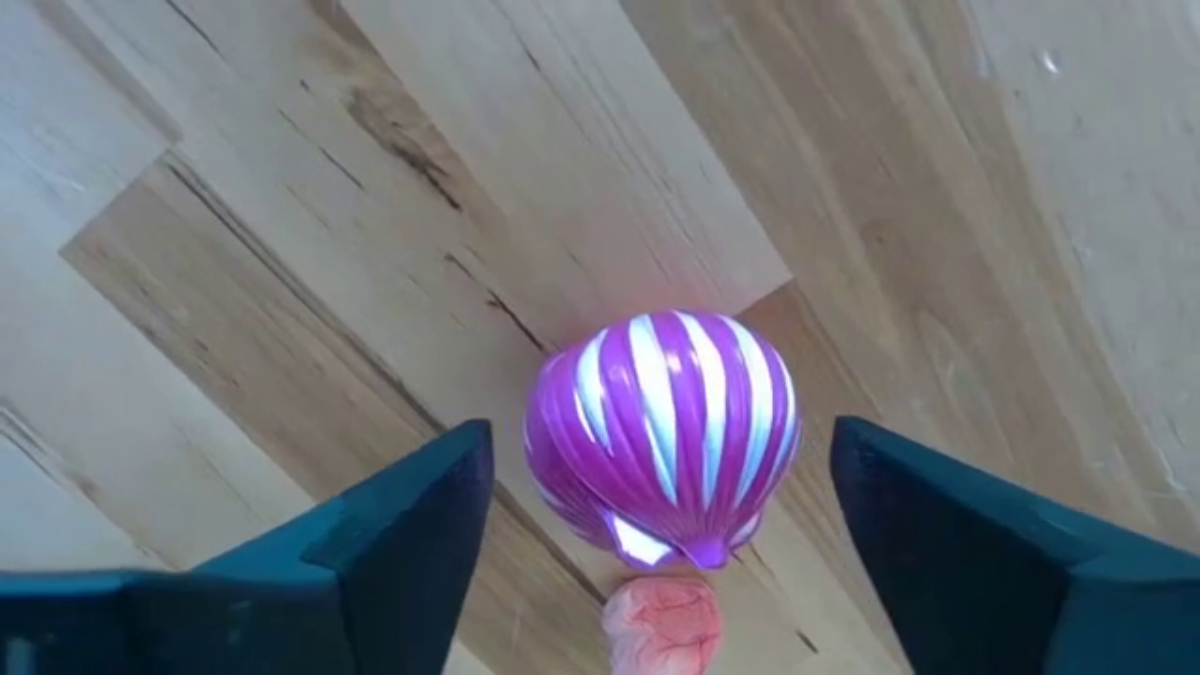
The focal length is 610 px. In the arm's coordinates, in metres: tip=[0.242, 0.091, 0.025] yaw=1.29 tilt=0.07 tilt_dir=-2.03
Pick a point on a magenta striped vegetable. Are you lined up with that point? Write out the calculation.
Magenta striped vegetable: pixel (664, 405)
Going straight down, the gripper lands at: (664, 443)
Gap right in the image ≈ 0.000 m
Gap up in the image ≈ 0.011 m
Image right, in the arm's axes = (cos(yaw), sin(yaw)) = (cos(1.29), sin(1.29)) = (0.277, 0.961)
Image up, in the arm's axes = (-sin(yaw), cos(yaw)) = (-0.961, 0.277)
Move = gap right * image right + gap up * image up = 0.000 * (0.277, 0.961) + 0.011 * (-0.961, 0.277) = (-0.011, 0.003) m
Target = tip + move = (0.242, 0.091) + (-0.011, 0.003) = (0.231, 0.094) m
Length of the move = sqrt((-0.011)^2 + 0.003^2) = 0.011 m
Lined up (within 0.02 m)? 0.011 < 0.02, so yes
